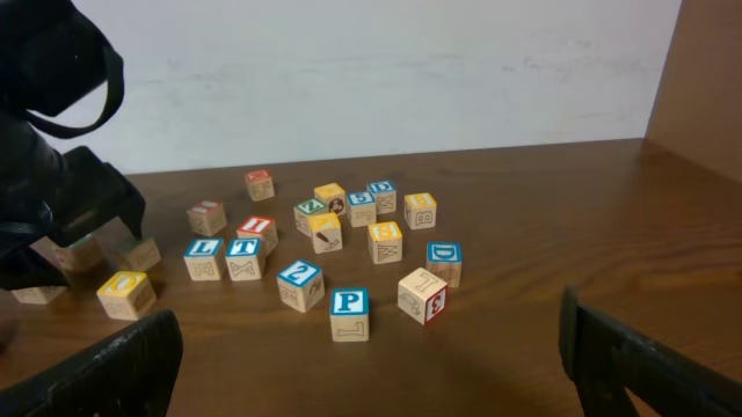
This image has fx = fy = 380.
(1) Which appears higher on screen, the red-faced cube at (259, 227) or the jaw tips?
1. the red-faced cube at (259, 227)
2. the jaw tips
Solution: 1
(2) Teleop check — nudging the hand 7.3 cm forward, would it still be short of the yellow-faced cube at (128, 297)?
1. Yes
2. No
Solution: 1
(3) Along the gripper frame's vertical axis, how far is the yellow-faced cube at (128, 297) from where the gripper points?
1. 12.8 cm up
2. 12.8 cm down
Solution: 2
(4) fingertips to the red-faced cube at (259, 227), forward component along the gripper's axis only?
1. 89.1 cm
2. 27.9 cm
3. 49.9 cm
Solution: 2
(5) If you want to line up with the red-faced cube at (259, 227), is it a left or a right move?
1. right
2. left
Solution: 2
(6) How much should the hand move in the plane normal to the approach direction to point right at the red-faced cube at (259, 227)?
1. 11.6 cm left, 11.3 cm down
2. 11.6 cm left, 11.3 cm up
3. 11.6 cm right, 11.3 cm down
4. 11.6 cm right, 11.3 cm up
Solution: 1
